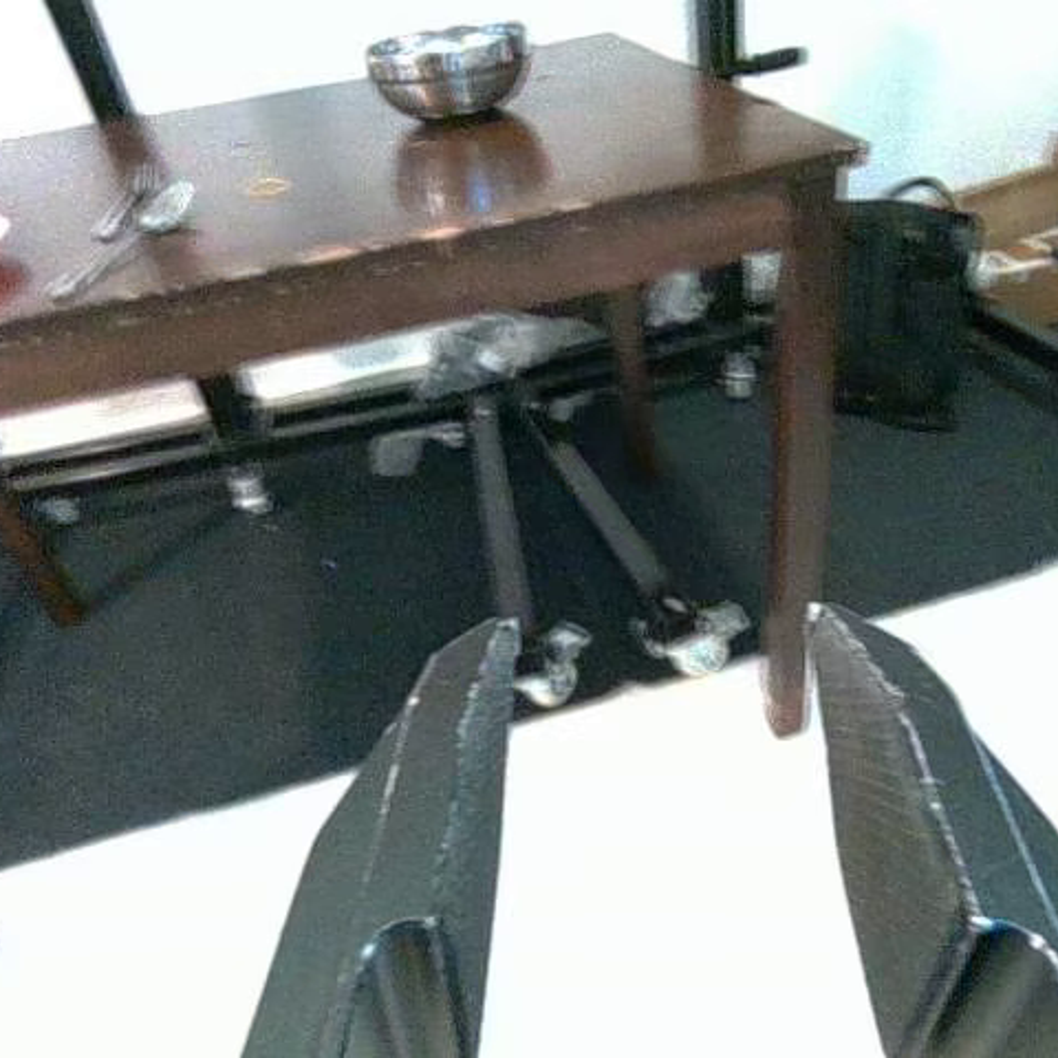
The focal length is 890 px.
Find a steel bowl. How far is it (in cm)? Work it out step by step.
Position in the image: (448, 65)
Opposite edges: (376, 86), (528, 60)
Size in pixels = √((528 − 376)² + (86 − 60)²) = 154 px
Physical size ≈ 13.9 cm
Distance from the camera = focal length × physical size / size in pixels = 890 × 13.9 / 154 = 80.3 cm
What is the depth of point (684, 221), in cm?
60.8
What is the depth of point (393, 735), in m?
0.086
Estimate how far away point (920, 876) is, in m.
0.075
